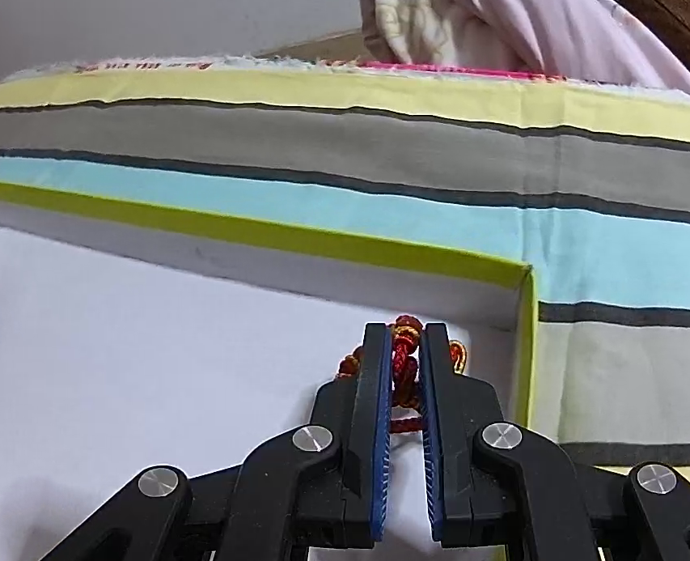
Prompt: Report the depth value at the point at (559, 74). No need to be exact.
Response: Depth: 33 centimeters.

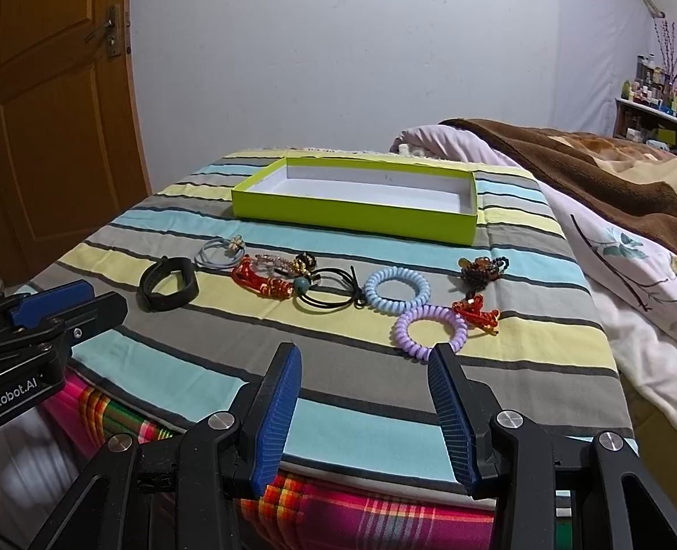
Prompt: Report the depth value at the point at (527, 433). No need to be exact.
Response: Depth: 7 centimeters.

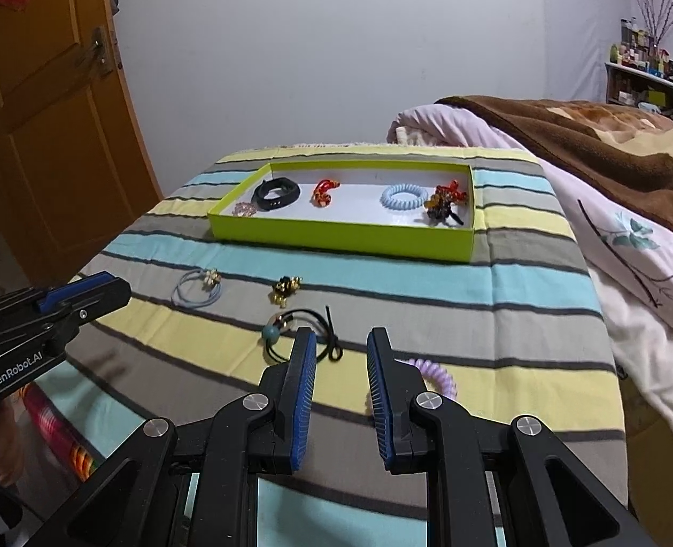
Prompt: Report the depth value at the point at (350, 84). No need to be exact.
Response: Depth: 125 centimeters.

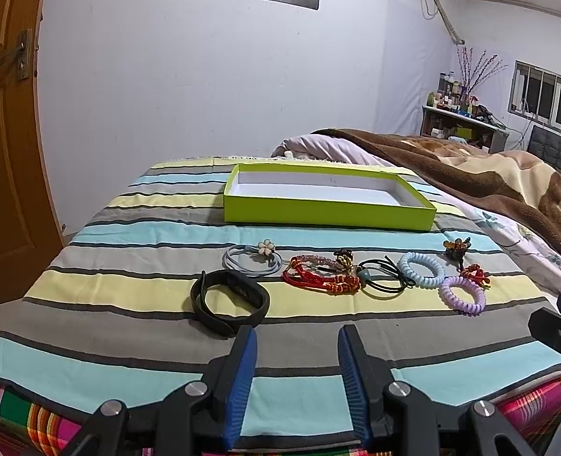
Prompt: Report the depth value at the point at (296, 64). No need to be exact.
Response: Depth: 145 centimeters.

